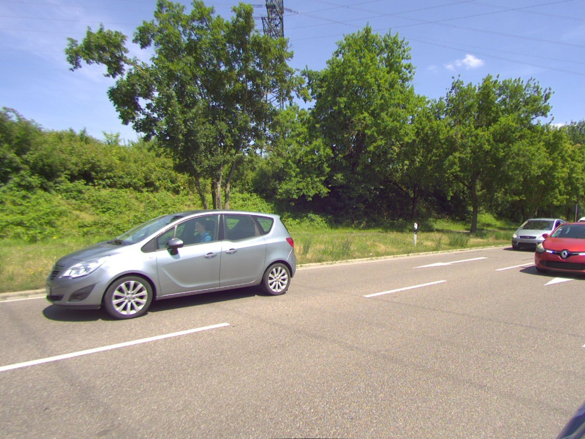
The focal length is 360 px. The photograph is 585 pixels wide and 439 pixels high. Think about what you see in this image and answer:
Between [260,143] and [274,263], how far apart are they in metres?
7.06

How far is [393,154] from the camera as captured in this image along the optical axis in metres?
24.5

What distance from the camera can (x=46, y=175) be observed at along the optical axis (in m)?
18.5

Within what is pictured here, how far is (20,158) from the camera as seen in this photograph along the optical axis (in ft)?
55.1

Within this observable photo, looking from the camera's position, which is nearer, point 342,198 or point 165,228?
point 165,228

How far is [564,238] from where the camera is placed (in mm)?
9663

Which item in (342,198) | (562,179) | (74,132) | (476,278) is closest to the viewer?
(476,278)

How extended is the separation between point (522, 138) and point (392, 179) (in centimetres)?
1388

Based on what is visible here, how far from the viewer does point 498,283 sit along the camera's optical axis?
8.15 m

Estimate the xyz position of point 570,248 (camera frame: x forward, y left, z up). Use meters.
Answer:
(9.16, -7.26, -0.73)

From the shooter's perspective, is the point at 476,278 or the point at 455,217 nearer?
the point at 476,278

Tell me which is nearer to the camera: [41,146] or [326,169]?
[41,146]

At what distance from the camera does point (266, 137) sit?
13.5 metres

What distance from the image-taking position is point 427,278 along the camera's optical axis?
29.0 feet

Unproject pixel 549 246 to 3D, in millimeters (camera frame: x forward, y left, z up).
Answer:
(9596, -7027, -720)

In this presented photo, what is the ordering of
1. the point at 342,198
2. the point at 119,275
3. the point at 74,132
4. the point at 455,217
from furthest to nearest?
the point at 455,217
the point at 342,198
the point at 74,132
the point at 119,275

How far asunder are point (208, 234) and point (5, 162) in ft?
50.0

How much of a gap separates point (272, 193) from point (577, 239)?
66.0ft

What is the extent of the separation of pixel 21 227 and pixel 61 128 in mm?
10318

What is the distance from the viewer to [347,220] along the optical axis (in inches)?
1053

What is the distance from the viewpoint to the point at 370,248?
46.7ft

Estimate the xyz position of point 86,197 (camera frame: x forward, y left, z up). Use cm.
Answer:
(1850, 1016, 108)

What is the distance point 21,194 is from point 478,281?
58.8ft
